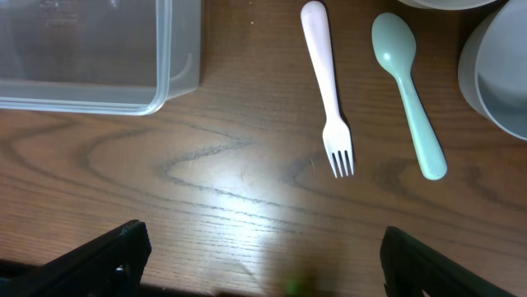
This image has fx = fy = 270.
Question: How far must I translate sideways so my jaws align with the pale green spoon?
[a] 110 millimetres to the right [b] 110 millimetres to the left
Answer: [a]

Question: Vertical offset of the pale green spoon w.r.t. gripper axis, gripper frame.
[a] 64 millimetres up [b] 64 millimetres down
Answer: [a]

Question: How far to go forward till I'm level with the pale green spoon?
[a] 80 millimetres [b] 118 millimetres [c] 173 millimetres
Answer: [c]

